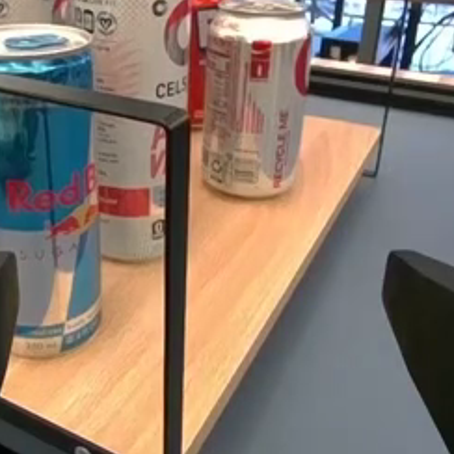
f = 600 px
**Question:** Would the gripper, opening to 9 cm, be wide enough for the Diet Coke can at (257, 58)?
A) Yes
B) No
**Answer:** A) Yes

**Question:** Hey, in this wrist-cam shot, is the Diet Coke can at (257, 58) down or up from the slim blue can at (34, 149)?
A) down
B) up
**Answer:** B) up

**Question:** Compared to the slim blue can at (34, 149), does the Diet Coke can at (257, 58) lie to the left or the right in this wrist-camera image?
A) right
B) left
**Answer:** A) right

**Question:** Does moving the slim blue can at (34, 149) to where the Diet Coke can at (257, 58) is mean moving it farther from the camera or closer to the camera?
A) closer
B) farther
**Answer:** B) farther

